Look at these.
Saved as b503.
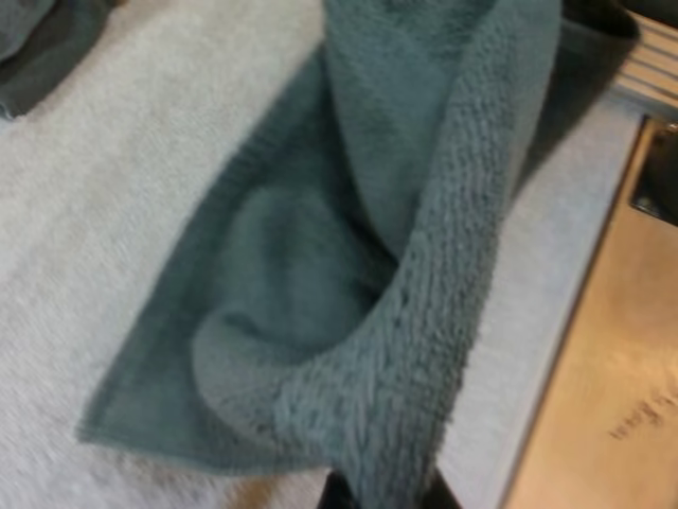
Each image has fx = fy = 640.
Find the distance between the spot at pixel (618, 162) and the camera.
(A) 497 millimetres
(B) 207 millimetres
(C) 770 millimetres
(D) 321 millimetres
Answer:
(A)
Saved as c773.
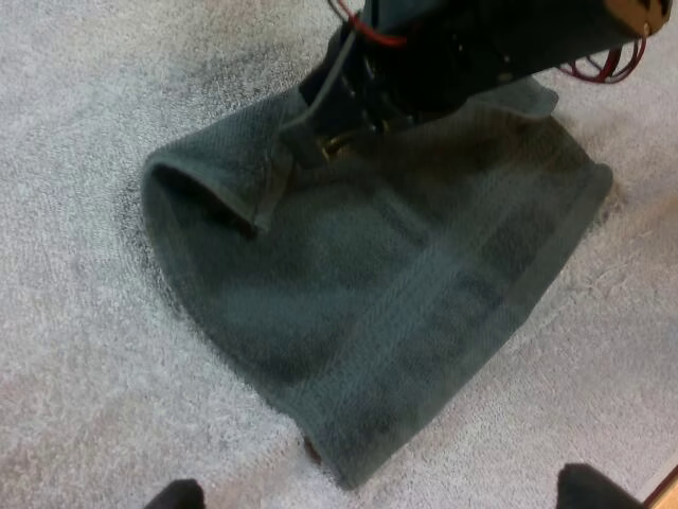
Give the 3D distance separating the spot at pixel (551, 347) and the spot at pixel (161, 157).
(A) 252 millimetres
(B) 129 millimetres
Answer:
(A)
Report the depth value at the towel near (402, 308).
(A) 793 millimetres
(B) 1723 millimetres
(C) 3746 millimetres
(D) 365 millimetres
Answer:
(D)
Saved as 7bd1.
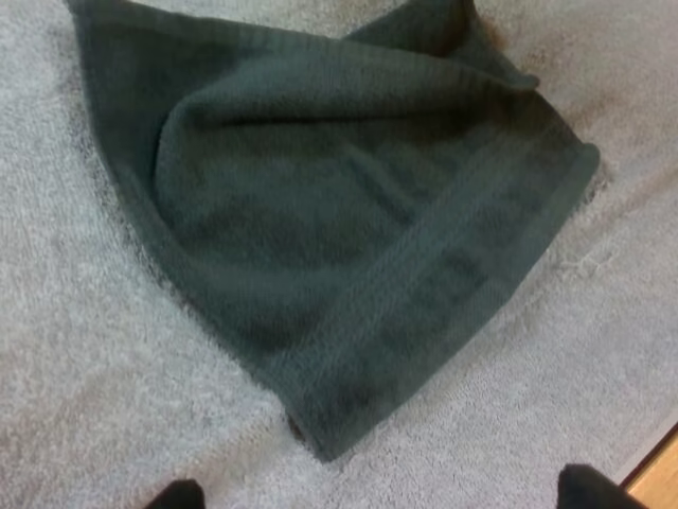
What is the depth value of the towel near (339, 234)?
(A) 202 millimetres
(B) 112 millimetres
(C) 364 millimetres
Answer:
(C)
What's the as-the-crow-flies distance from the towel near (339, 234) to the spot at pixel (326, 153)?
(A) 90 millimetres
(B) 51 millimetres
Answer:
(B)
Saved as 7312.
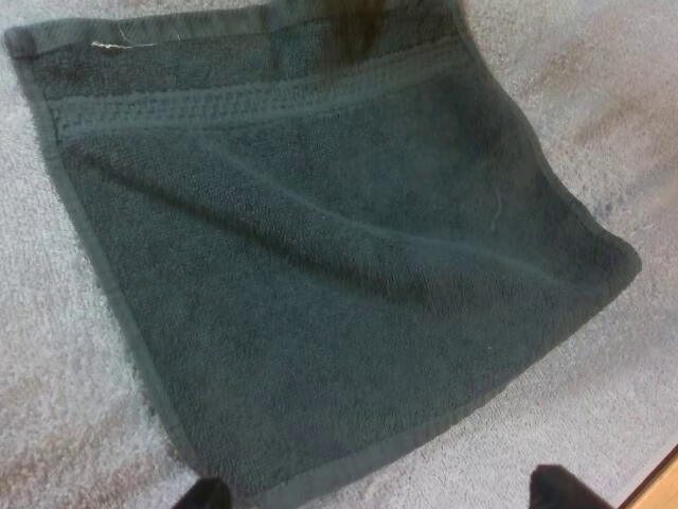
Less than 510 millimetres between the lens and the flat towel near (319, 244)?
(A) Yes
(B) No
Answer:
(A)
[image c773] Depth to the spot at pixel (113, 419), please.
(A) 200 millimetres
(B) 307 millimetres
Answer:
(B)
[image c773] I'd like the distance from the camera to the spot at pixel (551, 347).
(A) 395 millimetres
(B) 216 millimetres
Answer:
(A)
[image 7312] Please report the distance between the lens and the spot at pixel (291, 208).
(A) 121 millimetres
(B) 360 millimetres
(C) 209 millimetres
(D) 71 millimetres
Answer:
(B)
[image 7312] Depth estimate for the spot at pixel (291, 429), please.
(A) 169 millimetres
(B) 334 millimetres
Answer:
(B)
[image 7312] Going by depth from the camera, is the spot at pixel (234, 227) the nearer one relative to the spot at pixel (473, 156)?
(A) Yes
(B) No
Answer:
(A)
